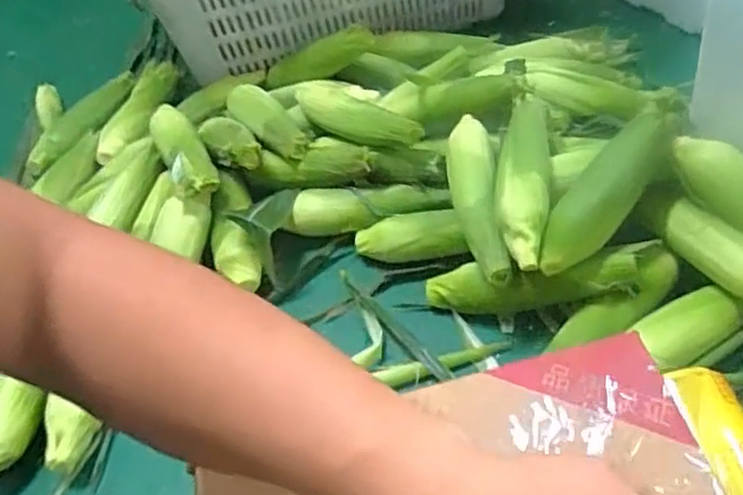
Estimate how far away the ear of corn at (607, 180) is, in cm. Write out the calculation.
Opposite edges: (668, 112), (542, 273)
True size: about 20.2 cm
Size in pixels = sqrt((668 - 542)^2 + (273 - 112)^2) = 204 px
Focal length: about 650 px
Distance = focal length * true size / size in pixels = 650 * 20.2 / 204 = 64.4 cm
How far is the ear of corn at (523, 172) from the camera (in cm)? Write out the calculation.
Opposite edges: (528, 93), (521, 271)
True size: about 18.5 cm
Size in pixels = sqrt((528 - 521)^2 + (271 - 93)^2) = 178 px
Distance = focal length * true size / size in pixels = 650 * 18.5 / 178 = 67.6 cm
